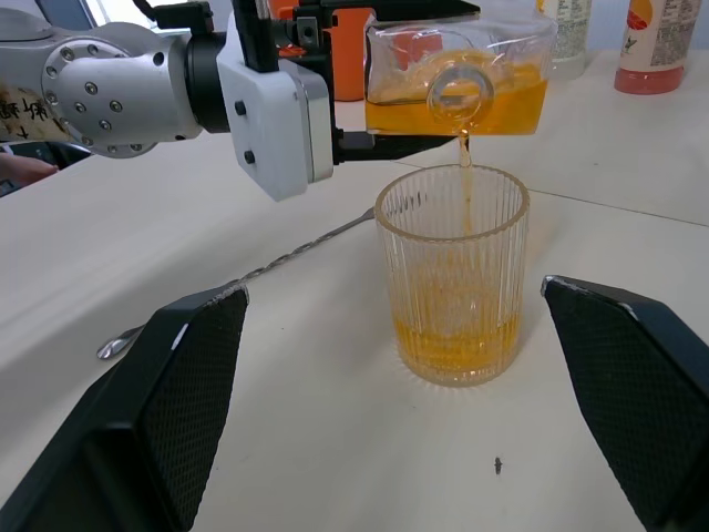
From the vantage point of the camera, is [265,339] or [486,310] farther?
[265,339]

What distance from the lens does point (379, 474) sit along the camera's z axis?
191 millimetres

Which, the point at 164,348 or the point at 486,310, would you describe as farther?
the point at 486,310

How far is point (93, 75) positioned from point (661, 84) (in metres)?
0.515

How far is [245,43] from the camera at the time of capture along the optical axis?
0.142 m

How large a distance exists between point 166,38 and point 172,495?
0.193m

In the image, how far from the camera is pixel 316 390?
23.3cm

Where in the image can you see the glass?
(452, 289)

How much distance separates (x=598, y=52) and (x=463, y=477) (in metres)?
0.623

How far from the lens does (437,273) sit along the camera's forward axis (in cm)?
17.6

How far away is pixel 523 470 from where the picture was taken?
18.2 cm

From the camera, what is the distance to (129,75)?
0.621 feet

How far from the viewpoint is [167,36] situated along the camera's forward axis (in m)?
0.194

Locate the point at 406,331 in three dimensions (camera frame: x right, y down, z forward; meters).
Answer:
(0.025, 0.035, 0.215)

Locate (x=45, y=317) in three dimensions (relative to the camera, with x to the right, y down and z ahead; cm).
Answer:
(-23.2, 4.3, 32.4)

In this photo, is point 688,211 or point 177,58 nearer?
point 177,58

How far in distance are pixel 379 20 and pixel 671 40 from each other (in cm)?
39.4

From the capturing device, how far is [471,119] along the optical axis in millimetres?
181
